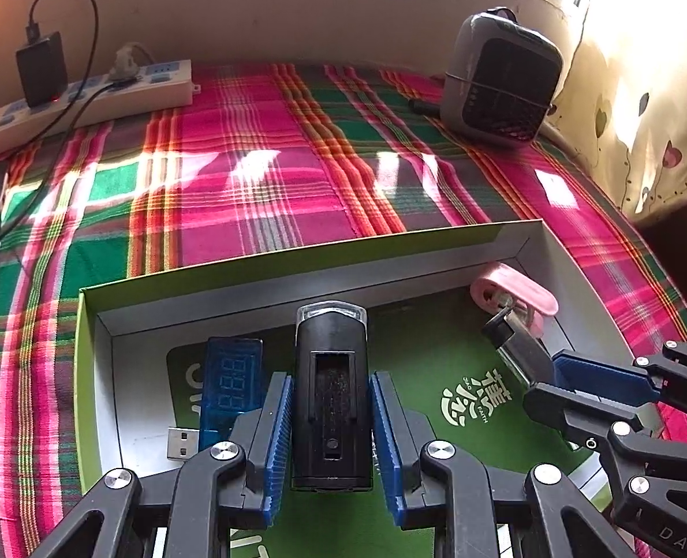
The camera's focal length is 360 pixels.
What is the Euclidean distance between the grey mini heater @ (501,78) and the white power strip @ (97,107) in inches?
Approx. 14.6 inches
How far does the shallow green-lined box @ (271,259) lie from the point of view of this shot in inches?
Approx. 5.4 inches
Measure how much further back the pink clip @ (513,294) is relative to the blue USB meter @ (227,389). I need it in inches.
Approx. 1.9 inches
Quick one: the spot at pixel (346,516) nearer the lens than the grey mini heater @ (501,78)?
Yep
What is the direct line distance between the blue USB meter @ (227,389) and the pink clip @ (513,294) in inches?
Approx. 5.5 inches
